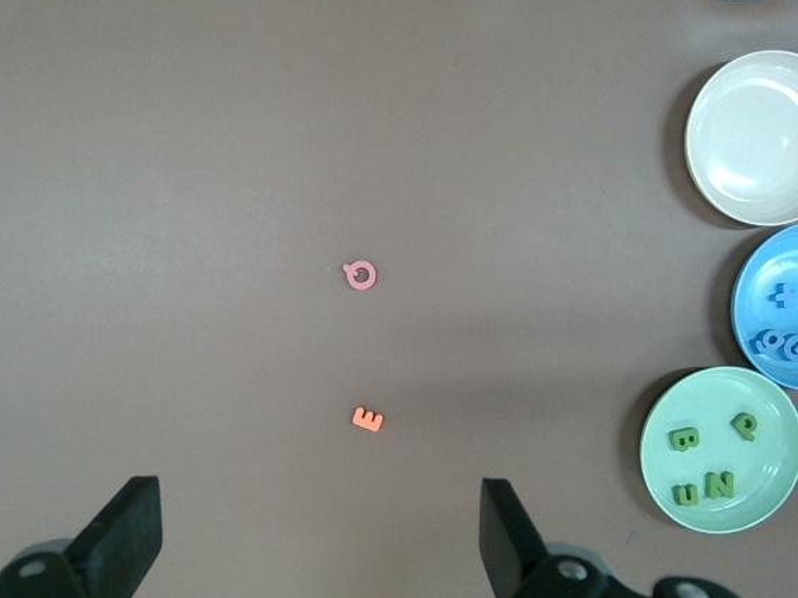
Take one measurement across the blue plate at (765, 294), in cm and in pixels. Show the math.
Physical span ≈ 15.6 cm
Edge pixels: (765, 241), (765, 374)
Span in the image = 374 - 241 = 133 px
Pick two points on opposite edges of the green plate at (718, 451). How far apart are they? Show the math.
Physical span ≈ 19.7 cm
Edge pixels: (718, 367), (718, 532)
Span in the image = 532 - 367 = 165 px
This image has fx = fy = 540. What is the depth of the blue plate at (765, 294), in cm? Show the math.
Depth = focal length · physical span / span in the image = 540 · 15.6 / 133 = 63.3 cm
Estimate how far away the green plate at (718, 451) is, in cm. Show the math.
Depth = focal length · physical span / span in the image = 540 · 19.7 / 165 = 64.5 cm
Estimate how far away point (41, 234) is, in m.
0.606
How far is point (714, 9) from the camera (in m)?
0.636
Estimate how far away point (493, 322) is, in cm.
63.7
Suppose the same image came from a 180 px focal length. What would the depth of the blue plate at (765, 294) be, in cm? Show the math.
Depth = focal length · physical span / span in the image = 180 · 15.6 / 133 = 21.1 cm
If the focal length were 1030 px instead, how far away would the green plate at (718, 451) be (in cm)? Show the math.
Depth = focal length · physical span / span in the image = 1030 · 19.7 / 165 = 123.0 cm
